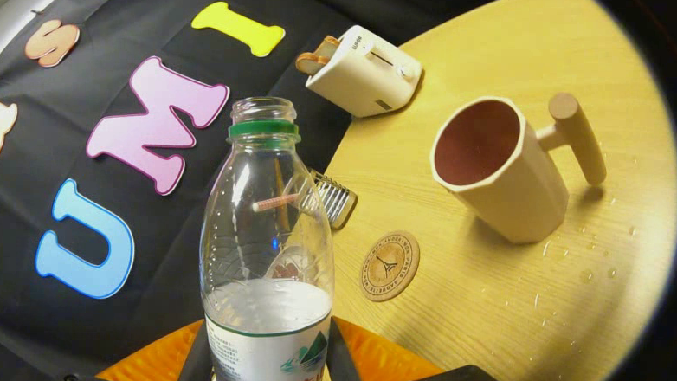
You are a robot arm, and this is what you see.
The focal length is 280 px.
how far away is pixel (106, 190) from the camera in this shot
Answer in millimeters. No need to be exact. Tell me briefly.
Measured from the camera, pixel (106, 190) is 522 millimetres away.

From where this photo was taken, how far away is pixel (243, 228) in millimeters? No need to be exact. Tell me briefly.
The estimated depth of pixel (243, 228) from the camera is 97 millimetres.

Does pixel (464, 191) appear deeper in the image than pixel (263, 124)?
Yep.

In terms of depth, which comes first from the camera: pixel (213, 16) or pixel (317, 300)? Tell me briefly.
From the camera's viewpoint, the closer of pixel (213, 16) and pixel (317, 300) is pixel (317, 300).

